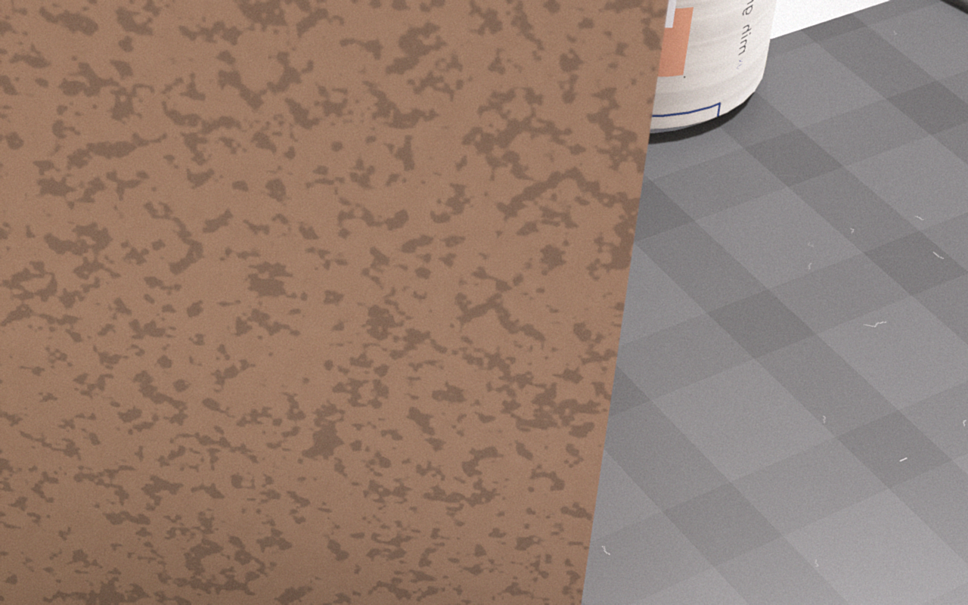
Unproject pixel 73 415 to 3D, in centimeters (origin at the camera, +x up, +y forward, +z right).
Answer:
(-2.1, 42.6, -7.5)

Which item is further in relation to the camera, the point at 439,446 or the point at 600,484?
the point at 600,484

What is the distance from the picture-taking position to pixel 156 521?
443 mm

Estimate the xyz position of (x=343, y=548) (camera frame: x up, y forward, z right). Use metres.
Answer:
(-0.047, 0.444, -0.027)

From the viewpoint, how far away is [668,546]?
22.48 inches

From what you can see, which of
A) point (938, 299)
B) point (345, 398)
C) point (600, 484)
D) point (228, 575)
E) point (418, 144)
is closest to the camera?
point (418, 144)

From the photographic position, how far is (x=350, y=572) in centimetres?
44.8

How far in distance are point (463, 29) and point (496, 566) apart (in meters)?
0.122

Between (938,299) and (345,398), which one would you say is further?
(938,299)

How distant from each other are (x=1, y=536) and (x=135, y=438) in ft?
0.131

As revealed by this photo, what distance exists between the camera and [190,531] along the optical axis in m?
0.444

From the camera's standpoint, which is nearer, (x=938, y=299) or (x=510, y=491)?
(x=510, y=491)

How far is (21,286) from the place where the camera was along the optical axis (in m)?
0.407

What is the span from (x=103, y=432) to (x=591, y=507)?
91 mm

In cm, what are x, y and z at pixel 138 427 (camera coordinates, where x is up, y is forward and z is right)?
(-2.3, 42.7, -6.3)

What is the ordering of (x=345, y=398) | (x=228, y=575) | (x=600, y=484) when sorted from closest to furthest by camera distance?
(x=345, y=398) < (x=228, y=575) < (x=600, y=484)

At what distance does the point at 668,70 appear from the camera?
0.680 m

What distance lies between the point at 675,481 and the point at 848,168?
0.150 meters

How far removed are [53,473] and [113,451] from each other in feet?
0.045

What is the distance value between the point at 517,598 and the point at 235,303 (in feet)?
0.286

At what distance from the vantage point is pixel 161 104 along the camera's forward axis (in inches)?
14.94

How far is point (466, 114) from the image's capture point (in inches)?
14.83

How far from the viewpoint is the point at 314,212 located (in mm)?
392
